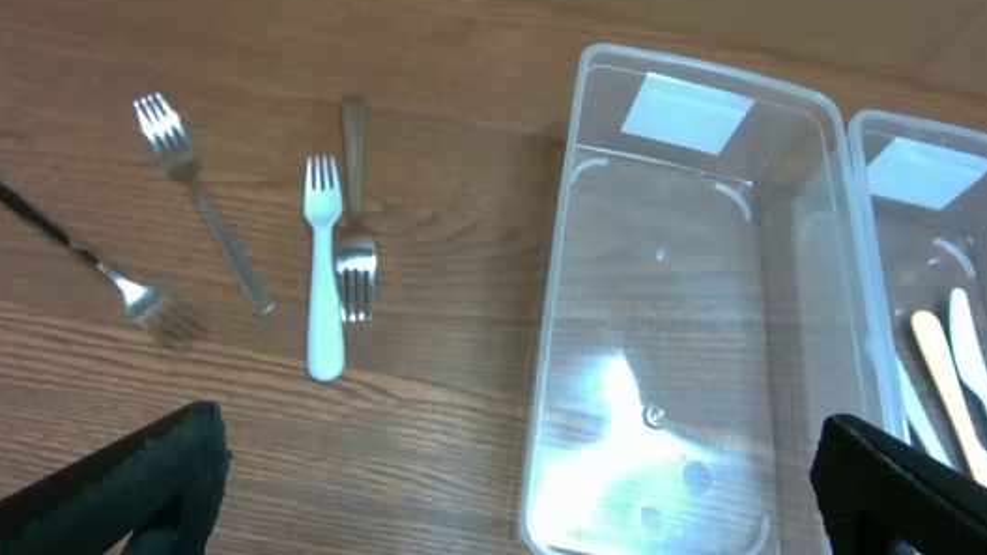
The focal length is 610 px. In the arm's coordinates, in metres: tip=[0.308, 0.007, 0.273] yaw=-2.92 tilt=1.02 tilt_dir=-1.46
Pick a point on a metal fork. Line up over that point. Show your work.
Metal fork: at (161, 126)
Where the gripper would land: (433, 545)
Error right in the picture ≈ -0.212 m
Error up in the picture ≈ 0.258 m
Picture right, in the arm's axes = (cos(yaw), sin(yaw)) = (cos(-2.92), sin(-2.92)) = (-0.976, -0.220)
Picture up, in the arm's axes = (-sin(yaw), cos(yaw)) = (0.220, -0.976)
Move = error right × picture right + error up × picture up = -0.212 × (-0.976, -0.220) + 0.258 × (0.220, -0.976) = (0.264, -0.205) m
Target = tip + move = (0.308, 0.007) + (0.264, -0.205) = (0.572, -0.198) m
Length of the move = √(0.264² + (-0.205)²) = 0.334 m
Lined up before moving (within 0.02 m)? 0.334 ≥ 0.02, so no
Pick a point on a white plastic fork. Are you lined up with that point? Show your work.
White plastic fork: at (324, 193)
Where the gripper would land: (433, 545)
Error right in the picture ≈ -0.094 m
Error up in the picture ≈ 0.217 m
Picture right, in the arm's axes = (cos(yaw), sin(yaw)) = (cos(-2.92), sin(-2.92)) = (-0.976, -0.220)
Picture up, in the arm's axes = (-sin(yaw), cos(yaw)) = (0.220, -0.976)
Move = error right × picture right + error up × picture up = -0.094 × (-0.976, -0.220) + 0.217 × (0.220, -0.976) = (0.139, -0.191) m
Target = tip + move = (0.308, 0.007) + (0.139, -0.191) = (0.447, -0.184) m
Length of the move = √(0.139² + (-0.191)²) = 0.236 m
Lined up (within 0.02 m)? 0.236 ≥ 0.02, so no
